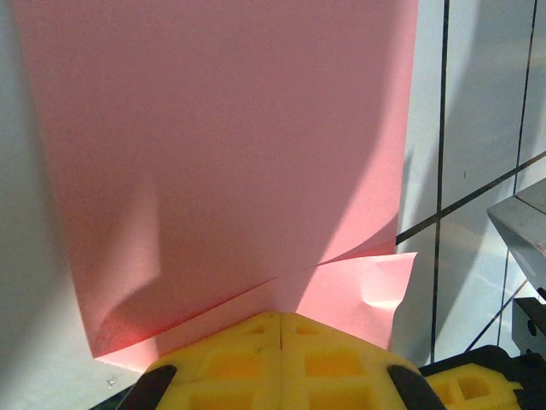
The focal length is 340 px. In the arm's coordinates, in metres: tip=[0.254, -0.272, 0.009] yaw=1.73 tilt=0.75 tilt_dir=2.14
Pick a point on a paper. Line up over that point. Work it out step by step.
Paper: at (230, 154)
Going straight down, the gripper lands at: (273, 328)
Gap right in the image ≈ -0.013 m
Gap up in the image ≈ 0.049 m
Image right, in the arm's axes = (cos(yaw), sin(yaw)) = (cos(1.73), sin(1.73)) = (-0.159, 0.987)
Image up, in the arm's axes = (-sin(yaw), cos(yaw)) = (-0.987, -0.159)
Move = gap right × image right + gap up × image up = -0.013 × (-0.159, 0.987) + 0.049 × (-0.987, -0.159) = (-0.046, -0.021) m
New position = tip + move = (0.254, -0.272) + (-0.046, -0.021) = (0.208, -0.293) m
Length of the move = √((-0.046)² + (-0.021)²) = 0.051 m
Lined up before the move (within 0.02 m)? 0.051 ≥ 0.02, so no
